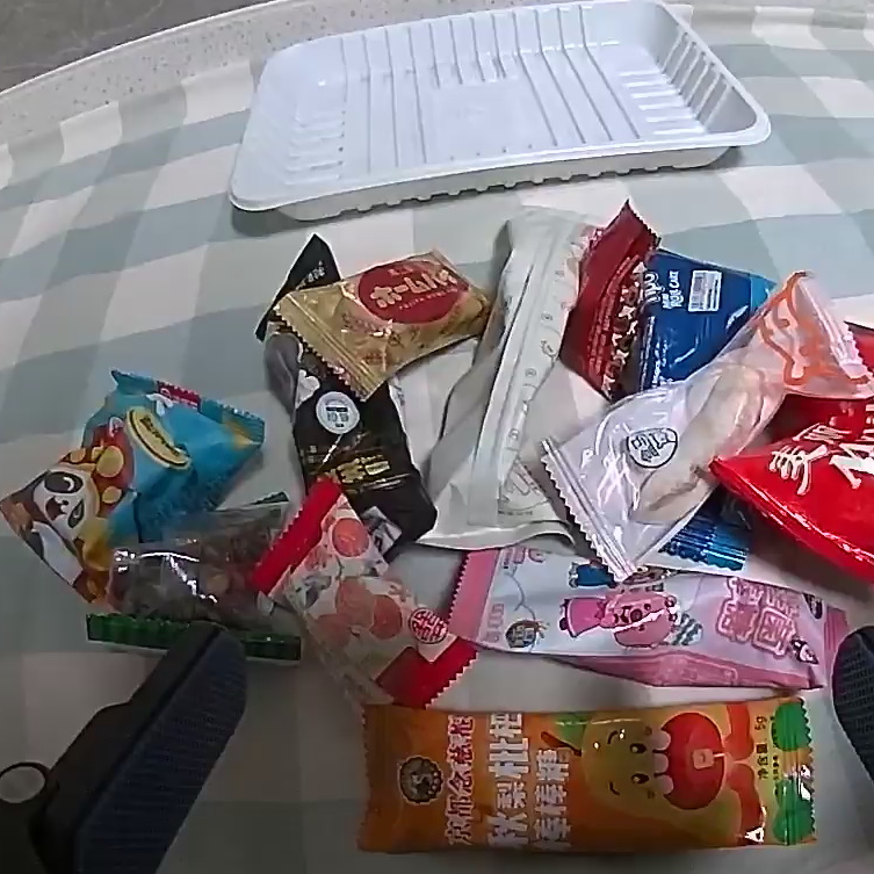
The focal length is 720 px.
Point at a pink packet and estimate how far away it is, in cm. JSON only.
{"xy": [665, 626], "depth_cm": 18.6}
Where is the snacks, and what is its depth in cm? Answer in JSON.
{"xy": [514, 452], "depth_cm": 21.1}
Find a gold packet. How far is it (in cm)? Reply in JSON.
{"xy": [387, 312], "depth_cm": 23.9}
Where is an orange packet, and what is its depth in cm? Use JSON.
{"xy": [584, 777], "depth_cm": 16.9}
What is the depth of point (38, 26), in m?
0.365
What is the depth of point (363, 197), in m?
0.327
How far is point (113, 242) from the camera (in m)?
0.336
